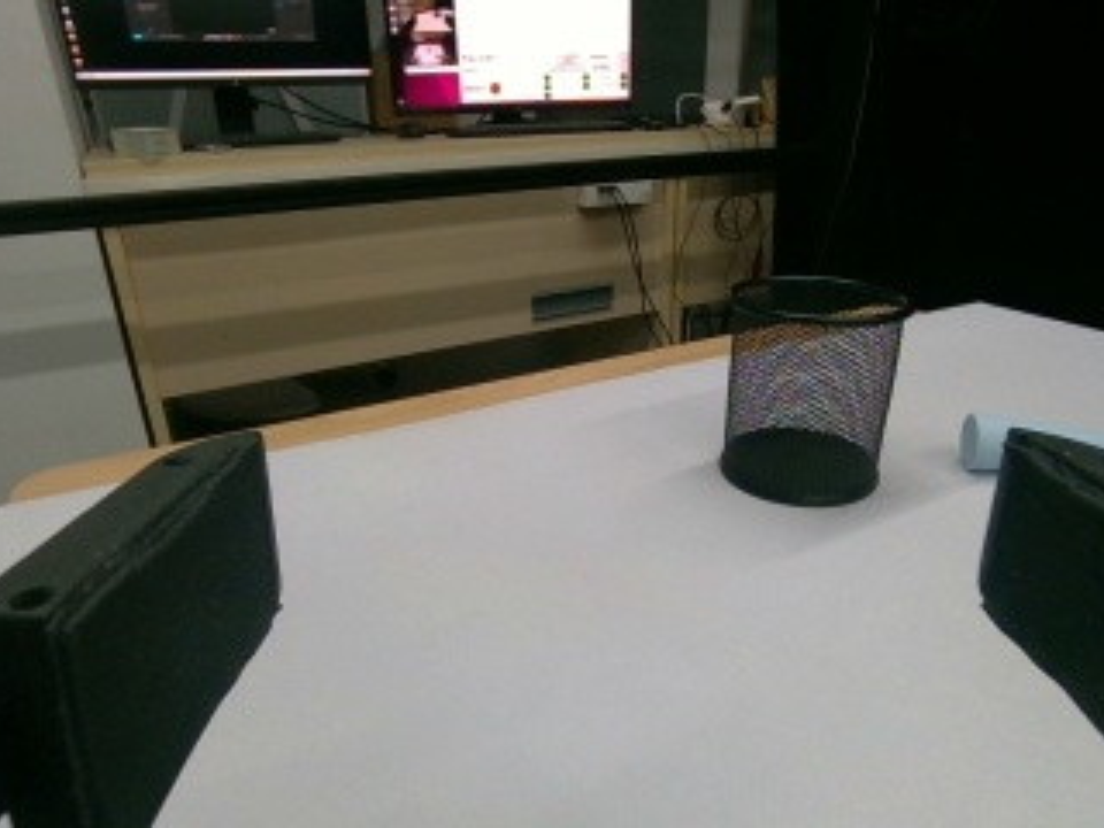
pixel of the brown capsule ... Not found.
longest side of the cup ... 0.125 m.
